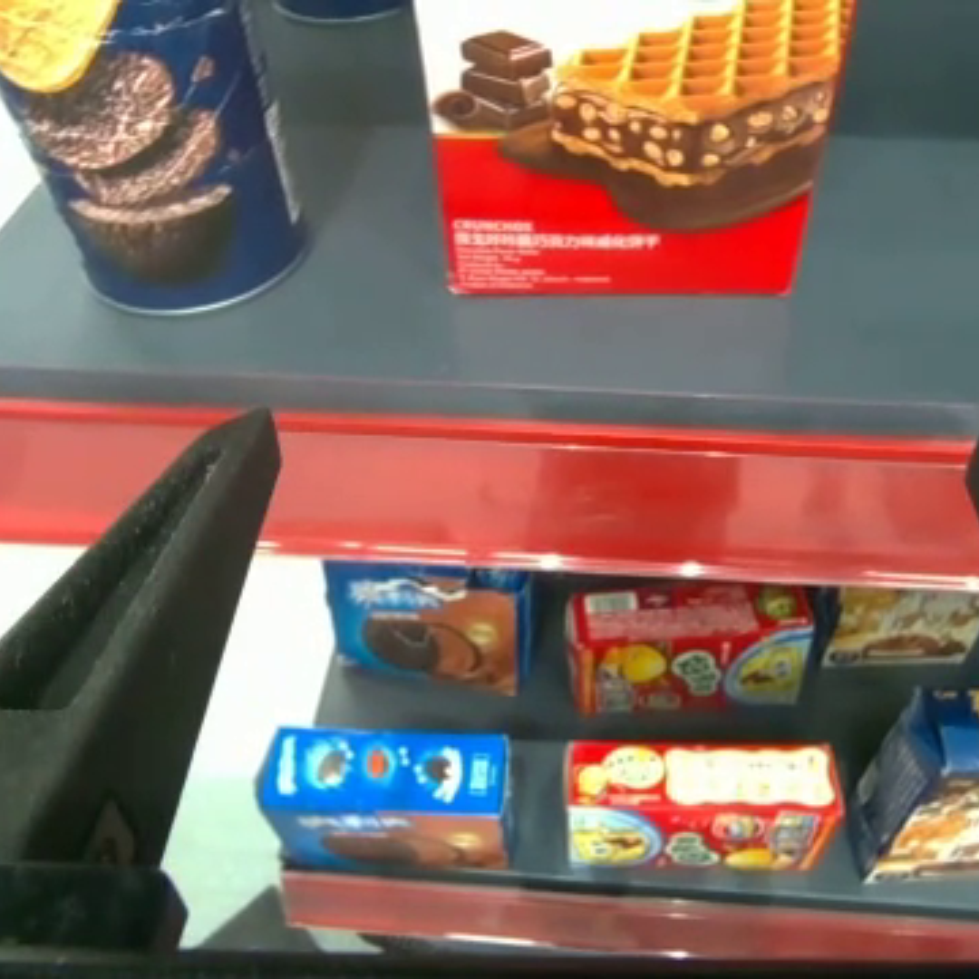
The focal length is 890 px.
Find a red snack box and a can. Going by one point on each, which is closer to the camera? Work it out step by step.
Red snack box: pixel (675, 803), depth ~ 47.6 cm
Can: pixel (131, 77), depth ~ 20.4 cm
Comparison: 20.4 < 47.6
Closer: can
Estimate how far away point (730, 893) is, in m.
0.50
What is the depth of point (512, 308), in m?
0.25
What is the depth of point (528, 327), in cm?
24.1
